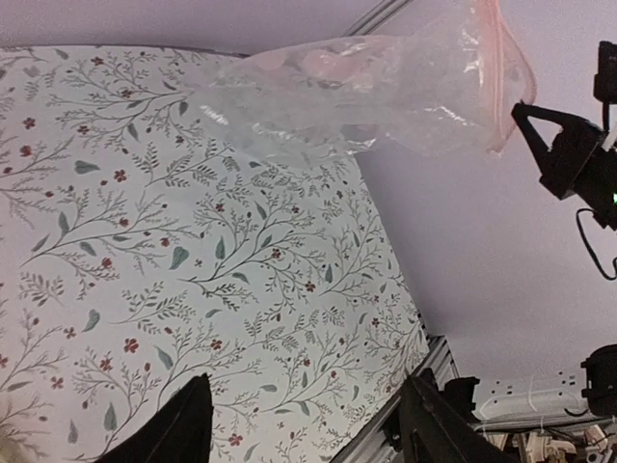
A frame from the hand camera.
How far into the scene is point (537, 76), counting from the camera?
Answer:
46.0 cm
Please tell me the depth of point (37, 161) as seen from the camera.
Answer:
28.5 cm
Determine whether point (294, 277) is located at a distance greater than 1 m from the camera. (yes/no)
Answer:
no
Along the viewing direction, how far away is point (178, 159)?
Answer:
42.0 cm
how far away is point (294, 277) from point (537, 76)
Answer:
56.9 cm
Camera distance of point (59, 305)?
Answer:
26.5 cm
